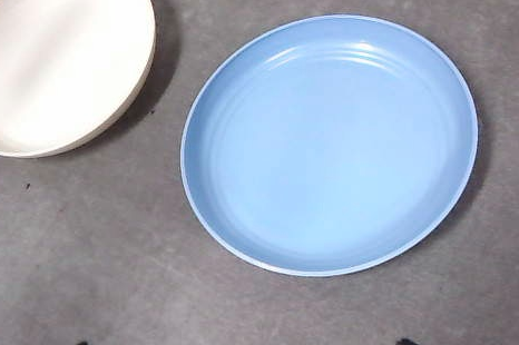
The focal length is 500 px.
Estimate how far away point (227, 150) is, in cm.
37.9
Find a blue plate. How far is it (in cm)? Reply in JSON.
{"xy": [330, 137], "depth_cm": 36.4}
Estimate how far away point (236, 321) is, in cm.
34.0
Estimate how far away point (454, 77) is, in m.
0.34
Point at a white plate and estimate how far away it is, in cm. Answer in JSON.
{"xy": [52, 62], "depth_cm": 45.3}
